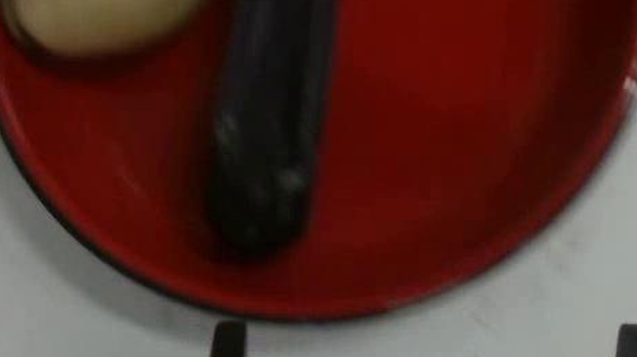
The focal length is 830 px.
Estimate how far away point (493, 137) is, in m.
0.311
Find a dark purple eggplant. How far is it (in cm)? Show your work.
Position in the image: (274, 89)
Opposite edges: (227, 52), (330, 67)
Span in the image = √((330 - 227)² + (67 - 52)²) = 104 px
Real span ≈ 3.8 cm
Distance = focal length · real span / span in the image = 830 · 3.8 / 104 = 30.3 cm
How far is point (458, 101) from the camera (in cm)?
31.5
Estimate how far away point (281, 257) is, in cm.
30.7
